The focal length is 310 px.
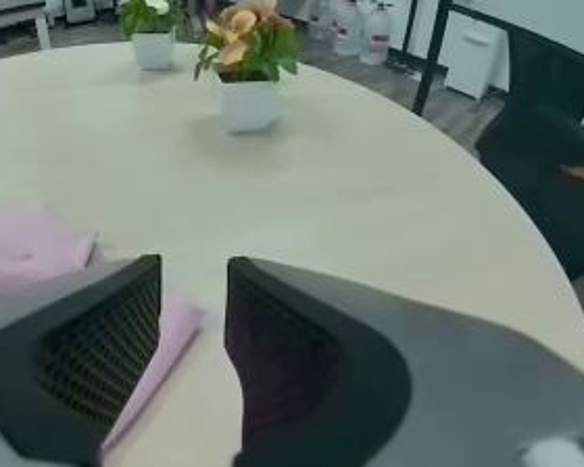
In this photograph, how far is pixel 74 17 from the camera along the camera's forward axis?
2723 mm

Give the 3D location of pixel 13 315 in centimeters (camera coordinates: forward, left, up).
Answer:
(6.0, 6.2, -2.6)

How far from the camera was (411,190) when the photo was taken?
0.322m

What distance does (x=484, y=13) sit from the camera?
63.3 cm

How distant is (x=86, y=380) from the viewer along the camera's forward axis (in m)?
0.076

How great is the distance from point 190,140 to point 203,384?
24.1 cm

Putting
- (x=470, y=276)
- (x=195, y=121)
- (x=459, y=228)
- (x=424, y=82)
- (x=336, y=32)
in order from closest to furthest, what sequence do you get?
1. (x=470, y=276)
2. (x=459, y=228)
3. (x=195, y=121)
4. (x=424, y=82)
5. (x=336, y=32)

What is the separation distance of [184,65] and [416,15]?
2637 mm

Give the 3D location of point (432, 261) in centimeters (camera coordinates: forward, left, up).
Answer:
(26.8, -11.1, -2.6)

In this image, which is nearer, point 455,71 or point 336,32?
point 455,71

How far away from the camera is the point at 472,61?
2.132 metres

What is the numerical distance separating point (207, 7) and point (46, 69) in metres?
2.944

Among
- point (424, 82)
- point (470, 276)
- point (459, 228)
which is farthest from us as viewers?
point (424, 82)

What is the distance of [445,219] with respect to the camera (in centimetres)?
30.0

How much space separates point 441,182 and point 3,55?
3857 mm

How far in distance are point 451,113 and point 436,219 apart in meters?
2.167

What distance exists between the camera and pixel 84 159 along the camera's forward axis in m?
0.274

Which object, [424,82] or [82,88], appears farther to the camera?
[424,82]

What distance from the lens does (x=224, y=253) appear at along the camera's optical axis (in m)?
0.241

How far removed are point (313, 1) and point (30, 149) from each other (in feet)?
11.429

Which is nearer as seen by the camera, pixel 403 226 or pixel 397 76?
pixel 403 226

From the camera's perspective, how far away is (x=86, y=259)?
0.199 meters

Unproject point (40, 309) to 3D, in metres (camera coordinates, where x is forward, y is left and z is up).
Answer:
(0.065, 0.057, -0.024)
